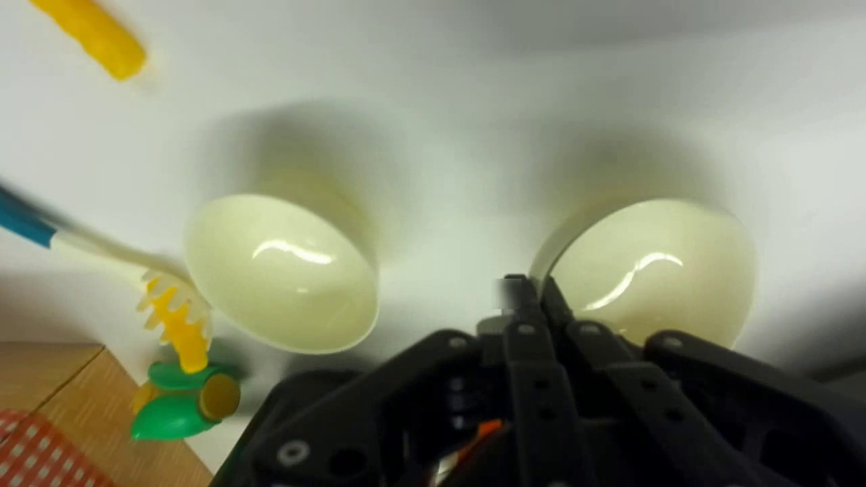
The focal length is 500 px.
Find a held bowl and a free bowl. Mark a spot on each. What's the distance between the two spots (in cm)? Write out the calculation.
Held bowl: at (667, 270), depth ≈ 18.7 cm
Free bowl: at (280, 270), depth ≈ 24.1 cm
Offset across the image ≈ 16.2 cm
Depth offset = 24.1 - 18.7 = 5.4 cm
Distance = √(offset across the image² + depth offset²) = √(16.2² + 5.4²) = 17.1 cm
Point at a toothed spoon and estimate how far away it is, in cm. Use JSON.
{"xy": [101, 258], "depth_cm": 26.1}
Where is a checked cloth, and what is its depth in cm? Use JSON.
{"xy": [48, 453], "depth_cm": 29.0}
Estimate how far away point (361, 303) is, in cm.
21.8
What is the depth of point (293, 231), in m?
0.23
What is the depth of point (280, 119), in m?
0.19
